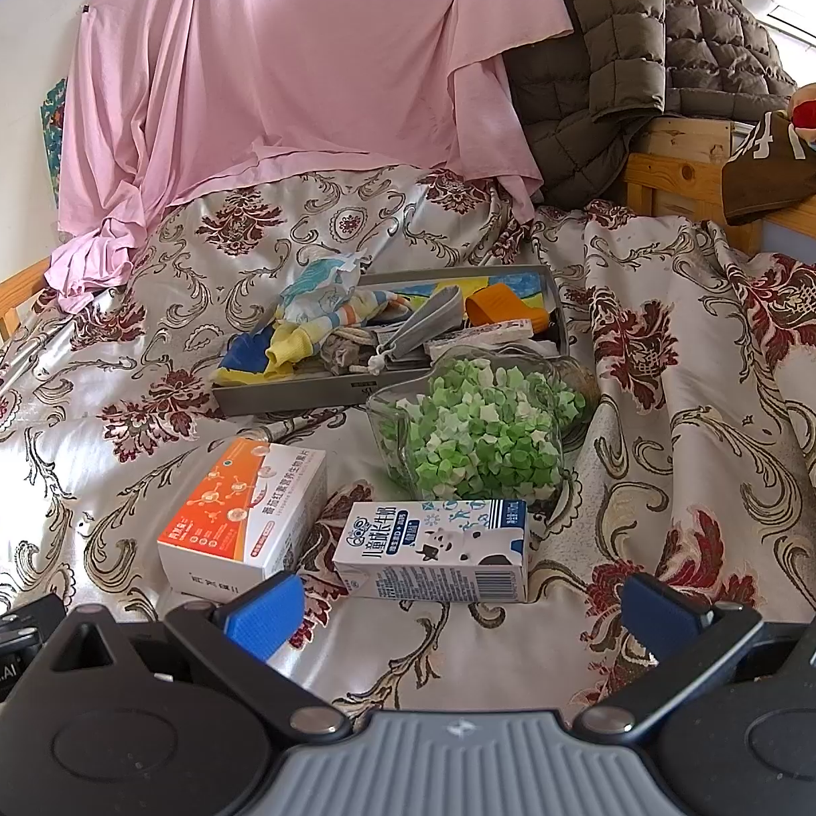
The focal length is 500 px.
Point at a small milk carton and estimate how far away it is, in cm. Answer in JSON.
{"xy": [434, 551], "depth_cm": 28.0}
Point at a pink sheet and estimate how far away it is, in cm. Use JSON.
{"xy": [297, 92], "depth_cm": 85.0}
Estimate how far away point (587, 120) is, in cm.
68.4
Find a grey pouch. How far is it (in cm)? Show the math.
Location: (421, 329)
Edges: (376, 350), (463, 299)
Size in pixels = √((463 - 376)² + (350 - 299)²) = 101 px
Real size ≈ 8.8 cm
Depth = focal length × real size / size in pixels = 500 × 8.8 / 101 = 43.6 cm
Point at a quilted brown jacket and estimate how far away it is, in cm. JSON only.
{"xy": [625, 78], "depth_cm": 55.8}
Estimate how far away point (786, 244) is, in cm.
44.5
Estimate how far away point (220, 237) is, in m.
0.699
